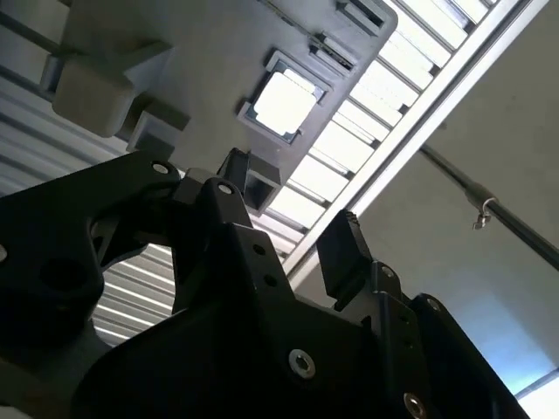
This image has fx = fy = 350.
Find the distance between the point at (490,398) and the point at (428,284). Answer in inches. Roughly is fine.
About 67 inches apart.

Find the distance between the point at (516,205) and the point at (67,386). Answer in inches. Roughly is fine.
About 67 inches apart.

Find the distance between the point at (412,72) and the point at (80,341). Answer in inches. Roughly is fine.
About 13 inches apart.

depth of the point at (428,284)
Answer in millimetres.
I'd say 1626 millimetres.

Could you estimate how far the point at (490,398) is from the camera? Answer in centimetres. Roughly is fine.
Roughly 8 centimetres from the viewpoint.

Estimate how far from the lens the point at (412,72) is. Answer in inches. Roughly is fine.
It's about 12 inches away.

